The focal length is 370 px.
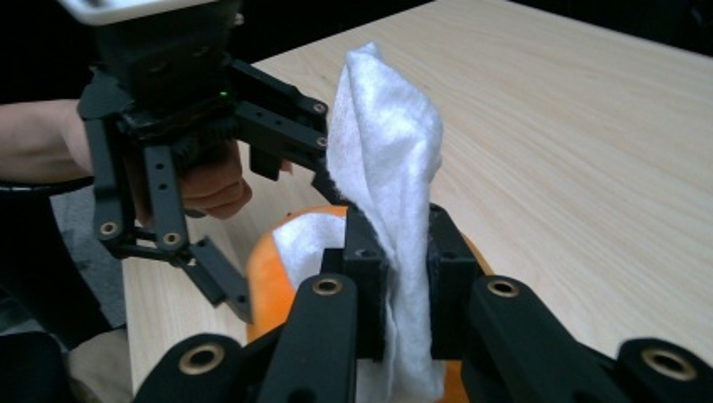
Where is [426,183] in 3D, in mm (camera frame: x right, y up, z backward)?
(16, 4, -85)

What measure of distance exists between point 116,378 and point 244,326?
17.6 centimetres

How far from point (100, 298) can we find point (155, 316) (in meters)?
1.072

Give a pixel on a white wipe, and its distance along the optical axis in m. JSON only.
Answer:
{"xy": [382, 160], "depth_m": 0.086}

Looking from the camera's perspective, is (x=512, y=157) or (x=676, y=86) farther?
(x=676, y=86)

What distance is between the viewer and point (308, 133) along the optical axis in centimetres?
17.8

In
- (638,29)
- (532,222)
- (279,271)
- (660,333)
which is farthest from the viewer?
(638,29)

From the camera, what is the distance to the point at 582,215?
10.39 inches

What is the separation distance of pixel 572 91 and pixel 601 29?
6.60 inches

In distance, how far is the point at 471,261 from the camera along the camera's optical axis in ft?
0.246

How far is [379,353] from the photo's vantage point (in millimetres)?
78

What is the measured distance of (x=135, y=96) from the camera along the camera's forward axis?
0.495ft

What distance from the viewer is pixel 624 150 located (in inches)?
12.06

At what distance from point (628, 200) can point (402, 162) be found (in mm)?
264

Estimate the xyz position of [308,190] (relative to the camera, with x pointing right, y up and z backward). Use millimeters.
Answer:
(-42, 10, -323)

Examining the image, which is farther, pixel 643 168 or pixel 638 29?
pixel 638 29

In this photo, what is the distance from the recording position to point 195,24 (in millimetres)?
141

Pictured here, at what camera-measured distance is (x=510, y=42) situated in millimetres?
472
